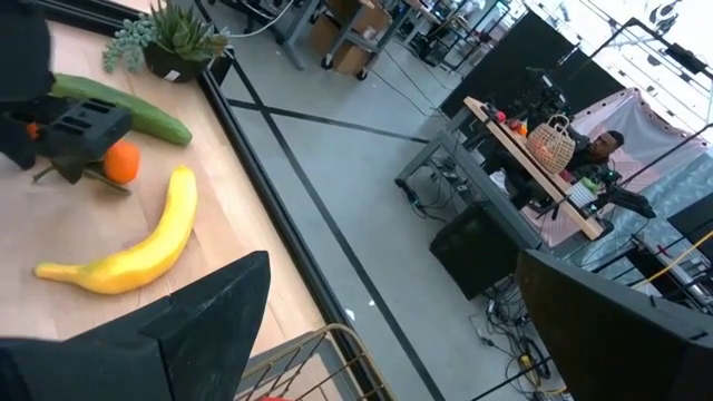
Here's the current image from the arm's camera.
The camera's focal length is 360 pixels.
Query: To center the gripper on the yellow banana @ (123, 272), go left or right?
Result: Left.
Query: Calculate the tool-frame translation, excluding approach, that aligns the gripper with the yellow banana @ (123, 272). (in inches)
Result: 8.6 in left / 4.4 in down.
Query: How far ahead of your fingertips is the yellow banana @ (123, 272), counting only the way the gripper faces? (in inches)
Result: About 6.9 in.
